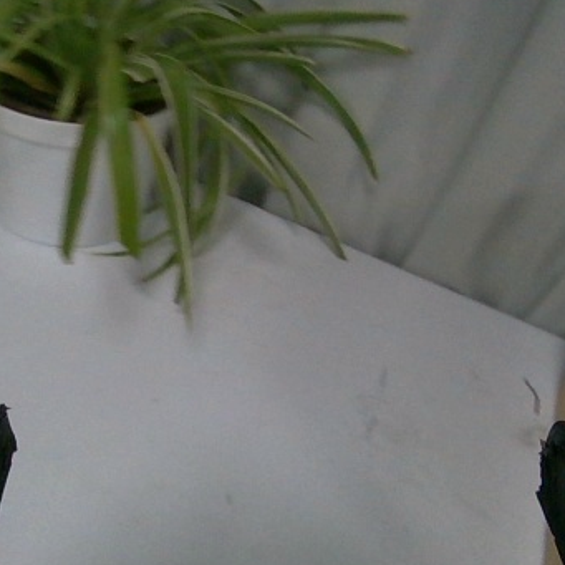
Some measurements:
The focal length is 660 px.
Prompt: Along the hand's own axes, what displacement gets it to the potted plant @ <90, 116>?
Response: Left 8.0 cm, down 4.9 cm, forward 32.4 cm.

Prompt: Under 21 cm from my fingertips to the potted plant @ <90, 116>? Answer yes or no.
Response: No.

